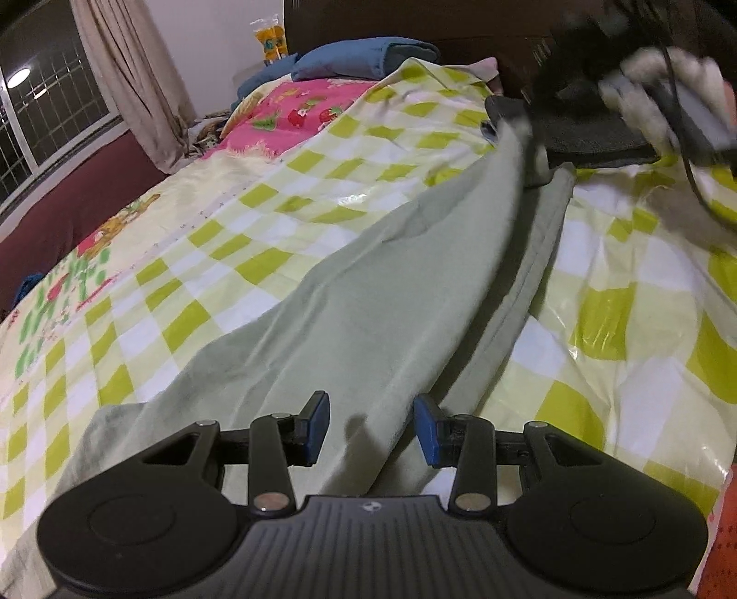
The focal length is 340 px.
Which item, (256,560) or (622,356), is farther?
(622,356)

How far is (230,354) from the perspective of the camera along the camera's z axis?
0.845ft

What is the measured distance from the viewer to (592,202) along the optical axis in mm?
278

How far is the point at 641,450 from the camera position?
4.92 inches

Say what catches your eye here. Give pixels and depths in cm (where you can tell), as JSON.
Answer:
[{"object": "checked bed", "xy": [621, 322], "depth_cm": 19.1}, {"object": "pale green cotton pants", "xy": [368, 295]}]

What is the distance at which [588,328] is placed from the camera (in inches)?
8.31

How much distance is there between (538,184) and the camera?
0.962 ft

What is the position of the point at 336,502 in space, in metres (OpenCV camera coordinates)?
(-0.006, 0.036, 0.061)

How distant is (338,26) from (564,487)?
129.4 cm

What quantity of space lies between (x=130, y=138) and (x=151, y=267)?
5.630 ft

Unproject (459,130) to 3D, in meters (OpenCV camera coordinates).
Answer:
(0.142, -0.298, 0.469)

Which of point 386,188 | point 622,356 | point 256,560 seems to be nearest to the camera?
point 256,560

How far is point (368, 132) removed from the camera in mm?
545

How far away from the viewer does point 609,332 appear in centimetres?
19.7

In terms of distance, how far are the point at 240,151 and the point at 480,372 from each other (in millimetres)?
806

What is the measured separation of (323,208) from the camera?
435mm

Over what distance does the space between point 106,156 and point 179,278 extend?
6.021ft

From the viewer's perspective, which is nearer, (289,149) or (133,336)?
(133,336)
